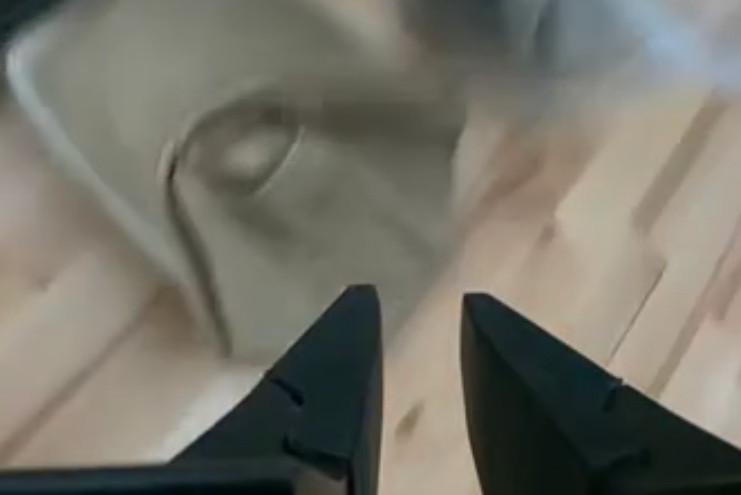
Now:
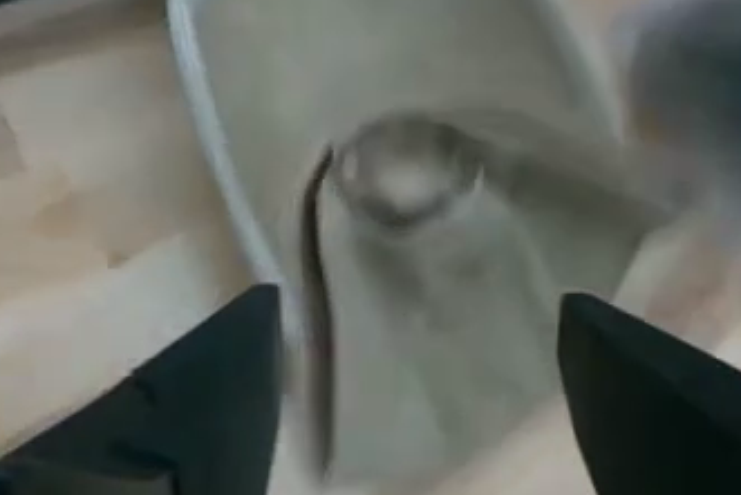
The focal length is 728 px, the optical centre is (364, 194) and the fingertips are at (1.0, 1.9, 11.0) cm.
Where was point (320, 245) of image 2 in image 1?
[187, 220]
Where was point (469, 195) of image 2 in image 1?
[295, 146]
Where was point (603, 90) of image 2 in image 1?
[370, 37]
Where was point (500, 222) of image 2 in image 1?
[329, 158]
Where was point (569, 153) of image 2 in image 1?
[358, 90]
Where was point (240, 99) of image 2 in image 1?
[94, 135]
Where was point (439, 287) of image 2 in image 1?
[301, 223]
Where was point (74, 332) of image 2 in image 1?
[30, 346]
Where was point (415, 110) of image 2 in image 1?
[233, 98]
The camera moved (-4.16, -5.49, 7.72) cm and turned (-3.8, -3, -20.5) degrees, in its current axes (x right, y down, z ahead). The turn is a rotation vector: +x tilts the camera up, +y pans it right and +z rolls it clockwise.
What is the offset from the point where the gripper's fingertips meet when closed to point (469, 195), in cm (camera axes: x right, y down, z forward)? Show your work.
Match in image 1: (295, 146)
Lens distortion: small
With the camera's turn undone = (295, 146) rotated by (3.8, 3, 20.5) degrees = (362, 84)
Shift in y = 84 − 195 = -111 px
Pixels from centre = 84 − 194 = -110 px
Depth = (focal length × move down − pixels from centre × move ahead) ÷ shift = (728 × (-5.49) − (-110) × 7.72) ÷ (-111) = (-3996.72 − (-849.2)) ÷ (-111) = -3147.52 ÷ (-111) = 28.4 cm
Right of the camera = (x − centre x) × depth ÷ focal length = (469 − 364) × 28.4 ÷ 728 = 4.1 cm
Down from the camera = (y − centre y) × depth ÷ focal length = (195 − 194) × 28.4 ÷ 728 = 0.0 cm
Offset = (right, down, depth) − fingertips = (4.1, 0.0, 28.4) − (1.0, 1.9, 11.0) = (3.1, -1.9, 17.4) cm
Between the fingers? no
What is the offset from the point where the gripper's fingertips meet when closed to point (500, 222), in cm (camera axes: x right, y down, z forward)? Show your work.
Match in image 1: (329, 158)
Lens distortion: small
With the camera's turn undone = (329, 158) rotated by (3.8, 3, 20.5) degrees = (390, 107)
Shift in y = 107 − 222 = -115 px
Pixels from centre = 107 − 194 = -87 px
Depth = (focal length × move down − pixels from centre × move ahead) ÷ shift = (728 × (-5.49) − (-87) × 7.72) ÷ (-115) = (-3996.72 − (-671.64)) ÷ (-115) = -3325.08 ÷ (-115) = 28.9 cm
Right of the camera = (x − centre x) × depth ÷ focal length = (500 − 364) × 28.9 ÷ 728 = 5.4 cm
Down from the camera = (y − centre y) × depth ÷ focal length = (222 − 194) × 28.9 ÷ 728 = 1.1 cm
Offset = (right, down, depth) − fingertips = (5.4, 1.1, 28.9) − (1.0, 1.9, 11.0) = (4.4, -0.8, 17.9) cm
Between the fingers? no
